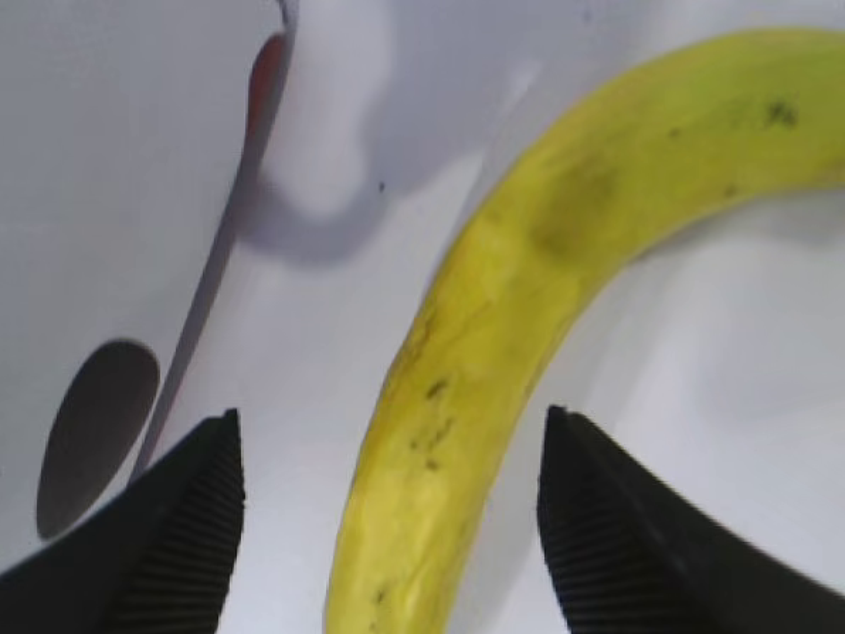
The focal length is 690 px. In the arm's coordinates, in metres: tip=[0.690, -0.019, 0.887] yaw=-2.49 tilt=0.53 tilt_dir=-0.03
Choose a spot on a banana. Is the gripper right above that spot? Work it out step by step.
Banana: pixel (505, 355)
Spot straight below the gripper: (440, 421)
Gap right in the picture ≈ 0.012 m
Gap up in the picture ≈ 0.015 m
Picture right, in the arm's axes = (cos(yaw), sin(yaw)) = (cos(-2.49), sin(-2.49)) = (-0.795, -0.606)
Picture up, in the arm's axes = (-sin(yaw), cos(yaw)) = (0.606, -0.795)
Move = gap right * picture right + gap up * picture up = 0.012 * (-0.795, -0.606) + 0.015 * (0.606, -0.795) = (0.000, -0.019) m
New position = tip + move = (0.690, -0.019) + (0.000, -0.019) = (0.690, -0.038) m
Length of the move = sqrt(0.000^2 + (-0.019)^2) = 0.019 m
Lined up (within 0.02 m)? 0.019 < 0.02, so yes
